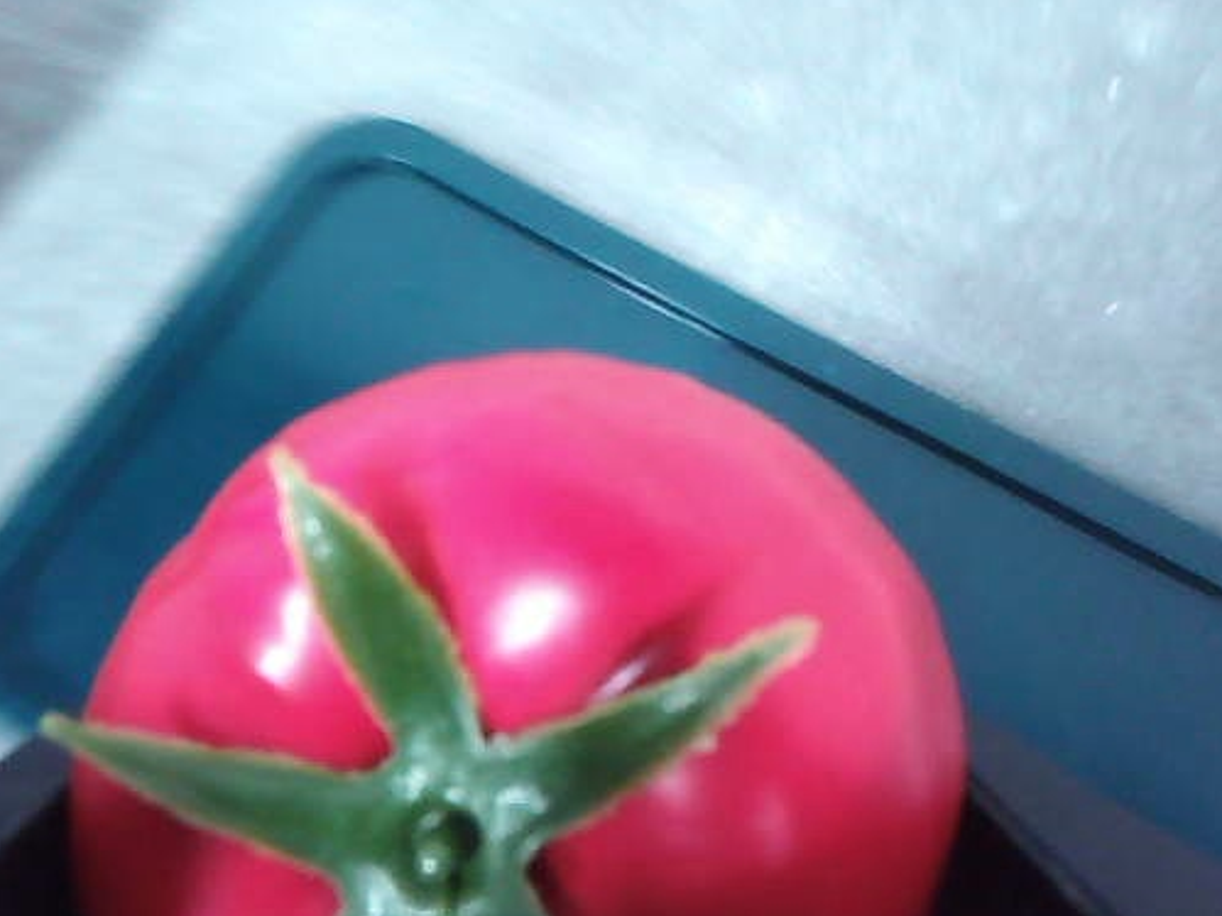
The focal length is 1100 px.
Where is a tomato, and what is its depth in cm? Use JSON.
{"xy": [613, 530], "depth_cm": 7.9}
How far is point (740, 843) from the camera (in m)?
0.073
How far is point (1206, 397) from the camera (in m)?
0.242
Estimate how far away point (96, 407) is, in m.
0.250
